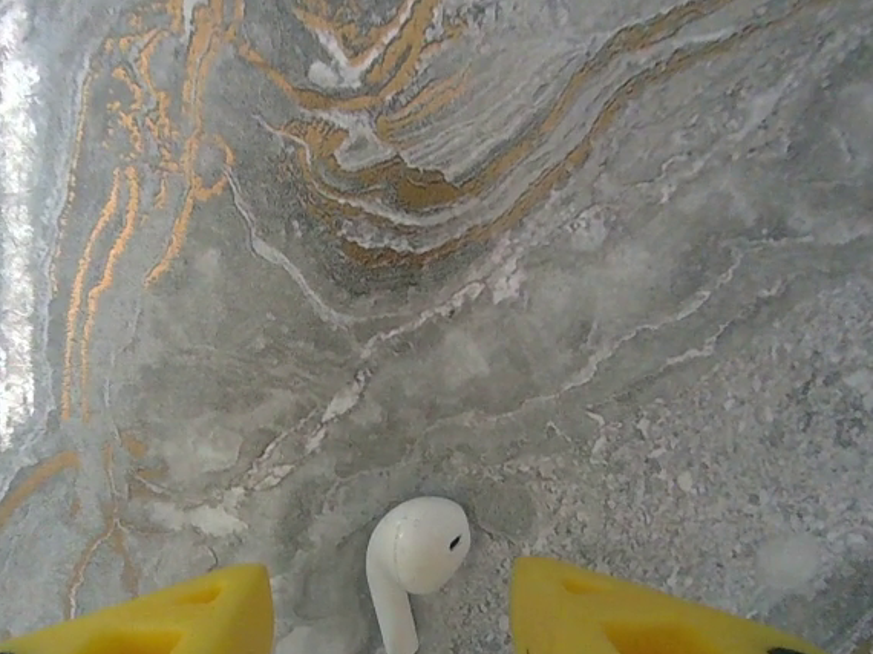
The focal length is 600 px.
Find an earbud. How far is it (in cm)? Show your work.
Pixel: (421, 538)
Opposite edges: (368, 551), (438, 588)
Apparent span = √((438 − 368)² + (588 − 551)²) = 79 px
Actual span ≈ 1.4 cm
Distance from the camera = focal length × actual span / apparent span = 600 × 1.4 / 79 = 10.6 cm
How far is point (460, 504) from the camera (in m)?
0.11
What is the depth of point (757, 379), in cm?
10.2
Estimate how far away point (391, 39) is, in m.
0.09
